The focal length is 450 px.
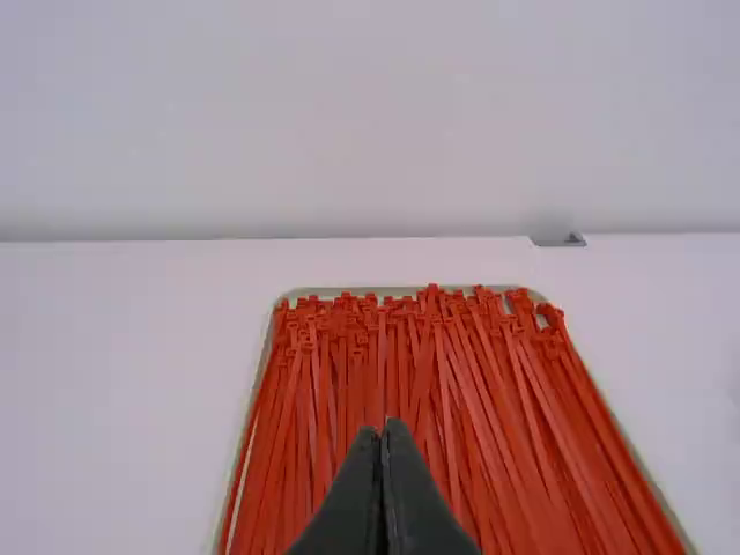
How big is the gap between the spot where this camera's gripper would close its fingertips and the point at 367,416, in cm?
22.7

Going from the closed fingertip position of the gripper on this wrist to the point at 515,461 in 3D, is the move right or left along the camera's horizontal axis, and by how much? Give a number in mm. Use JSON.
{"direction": "right", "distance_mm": 85}

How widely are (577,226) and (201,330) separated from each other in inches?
18.91

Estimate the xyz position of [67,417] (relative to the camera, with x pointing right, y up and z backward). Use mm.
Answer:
(-225, -98, -322)

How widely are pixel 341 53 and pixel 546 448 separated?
0.42 m

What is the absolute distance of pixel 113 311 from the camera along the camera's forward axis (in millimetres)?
429

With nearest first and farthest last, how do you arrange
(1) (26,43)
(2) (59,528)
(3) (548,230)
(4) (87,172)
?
(2) (59,528), (1) (26,43), (4) (87,172), (3) (548,230)

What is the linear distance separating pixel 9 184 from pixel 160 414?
1.324ft

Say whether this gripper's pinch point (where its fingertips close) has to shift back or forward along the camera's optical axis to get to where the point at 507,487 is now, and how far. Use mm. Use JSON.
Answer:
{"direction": "forward", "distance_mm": 175}

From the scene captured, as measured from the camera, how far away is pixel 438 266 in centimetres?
50.9

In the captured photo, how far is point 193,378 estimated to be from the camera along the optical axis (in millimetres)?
357

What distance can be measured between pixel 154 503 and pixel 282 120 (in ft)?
1.30

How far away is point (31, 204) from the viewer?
54.2cm

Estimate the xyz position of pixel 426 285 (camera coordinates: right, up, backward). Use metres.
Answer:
(0.048, -0.003, -0.475)

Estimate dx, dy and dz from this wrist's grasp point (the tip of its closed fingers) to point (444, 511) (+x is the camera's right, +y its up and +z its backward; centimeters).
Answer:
(0.8, 0.3, 3.4)

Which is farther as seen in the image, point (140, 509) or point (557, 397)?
point (557, 397)

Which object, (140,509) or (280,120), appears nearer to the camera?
(140,509)

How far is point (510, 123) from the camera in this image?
524 mm

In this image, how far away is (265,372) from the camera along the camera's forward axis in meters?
0.35

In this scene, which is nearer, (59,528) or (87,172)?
(59,528)

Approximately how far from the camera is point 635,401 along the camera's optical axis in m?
0.34

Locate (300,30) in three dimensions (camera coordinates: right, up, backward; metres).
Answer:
(-0.083, 0.260, -0.464)

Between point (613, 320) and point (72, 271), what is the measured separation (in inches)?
22.18

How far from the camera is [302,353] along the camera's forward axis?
1.182 feet

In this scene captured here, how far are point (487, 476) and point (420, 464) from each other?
0.755 ft

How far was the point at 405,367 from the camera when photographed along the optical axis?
34.7 cm

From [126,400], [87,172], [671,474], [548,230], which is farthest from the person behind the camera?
[548,230]
